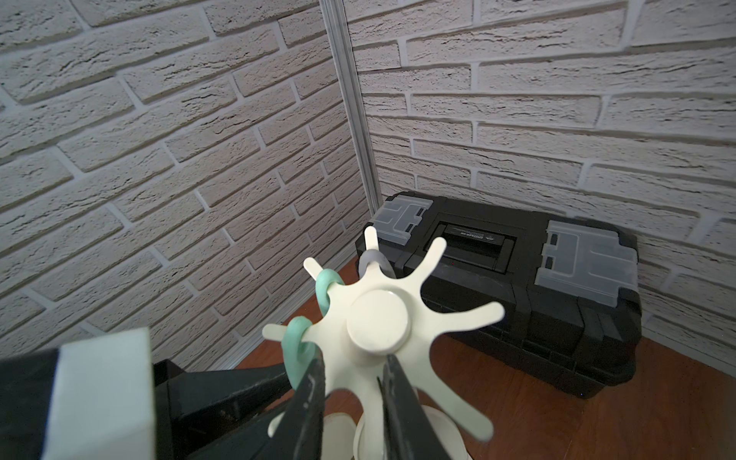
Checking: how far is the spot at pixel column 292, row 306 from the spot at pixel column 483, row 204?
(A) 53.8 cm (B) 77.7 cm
(A)
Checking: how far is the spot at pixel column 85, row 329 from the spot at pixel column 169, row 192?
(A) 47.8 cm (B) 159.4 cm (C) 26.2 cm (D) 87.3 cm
(C)
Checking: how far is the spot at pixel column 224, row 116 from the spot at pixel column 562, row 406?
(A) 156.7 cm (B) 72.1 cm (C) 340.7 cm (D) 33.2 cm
(B)
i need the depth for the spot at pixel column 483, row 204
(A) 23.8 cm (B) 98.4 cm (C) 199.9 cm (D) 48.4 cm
(D)
